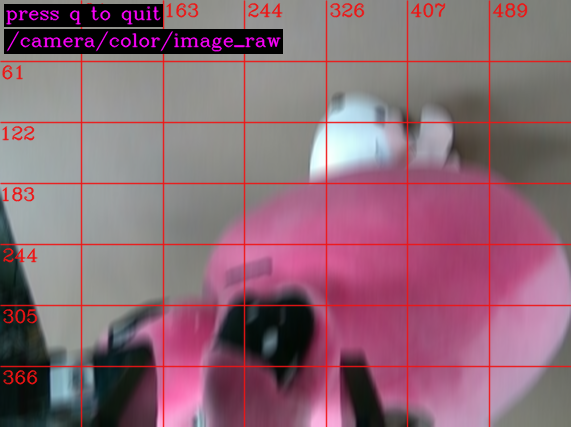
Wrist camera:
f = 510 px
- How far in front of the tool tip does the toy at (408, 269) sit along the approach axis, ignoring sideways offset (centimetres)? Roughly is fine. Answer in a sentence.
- Along the tool axis, the toy at (408, 269) sits beyond the tool tip by 5 centimetres.
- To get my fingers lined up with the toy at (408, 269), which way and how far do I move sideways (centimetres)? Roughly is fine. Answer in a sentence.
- The horizontal offset in the image from the tool tip to the toy at (408, 269) is 6 centimetres right.
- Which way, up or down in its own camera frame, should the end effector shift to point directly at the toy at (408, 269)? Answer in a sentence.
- Aiming the end effector at the toy at (408, 269) requires, in the camera image, a move up.
